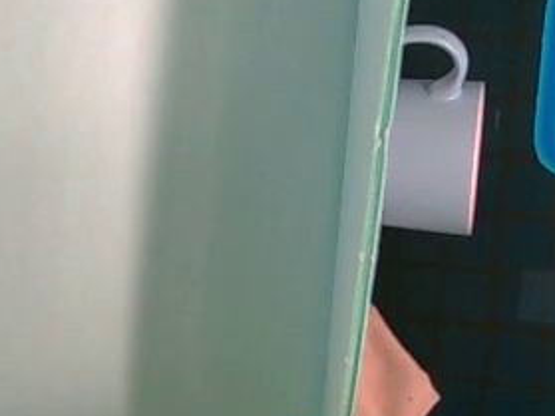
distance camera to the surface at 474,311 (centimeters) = 50.9
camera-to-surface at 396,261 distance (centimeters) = 51.7
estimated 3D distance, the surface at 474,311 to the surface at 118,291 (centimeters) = 40.3
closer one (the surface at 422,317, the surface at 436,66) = surface at 436,66
